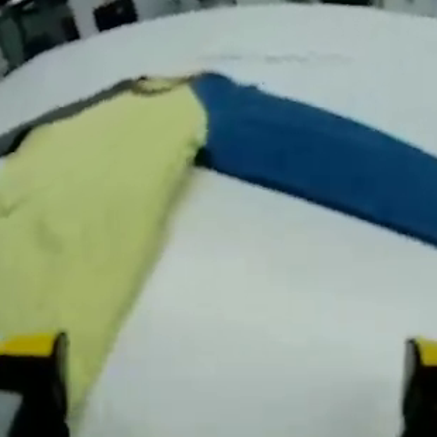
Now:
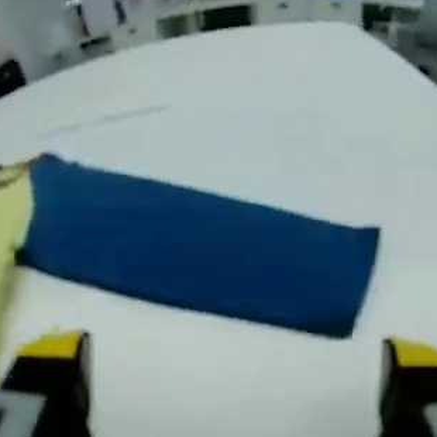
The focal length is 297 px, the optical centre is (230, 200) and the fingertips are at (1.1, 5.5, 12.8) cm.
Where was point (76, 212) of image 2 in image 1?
[260, 126]
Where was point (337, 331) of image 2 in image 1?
out of view
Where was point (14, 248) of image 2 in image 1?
[196, 145]
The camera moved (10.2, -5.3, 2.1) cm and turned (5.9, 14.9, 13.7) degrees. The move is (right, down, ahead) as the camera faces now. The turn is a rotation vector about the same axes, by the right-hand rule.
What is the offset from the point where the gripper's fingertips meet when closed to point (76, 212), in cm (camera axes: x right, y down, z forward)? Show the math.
Same point in image 1: (260, 126)
Lens distortion: too large to triangulate
Depth by eye ≈ 27.9 cm
Right of the camera ≈ -15.9 cm
Down from the camera ≈ 1.2 cm
From the fingertips = (right, down, depth) - fingertips = (-15.9, 1.2, 27.9) - (1.1, 5.5, 12.8) = (-17.0, -4.3, 15.1) cm
If I closed now, would that point be between the fingertips? no
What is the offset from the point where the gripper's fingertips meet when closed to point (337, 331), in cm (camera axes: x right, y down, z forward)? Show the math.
Same point in image 1: out of view, so can't triangulate
Depth by eye ≈ 15.7 cm
Right of the camera ≈ 6.4 cm
Down from the camera ≈ 7.9 cm
From the fingertips = (right, down, depth) - fingertips = (6.4, 7.9, 15.7) - (1.1, 5.5, 12.8) = (5.3, 2.4, 2.9) cm
If I closed now, would that point be between the fingertips? no
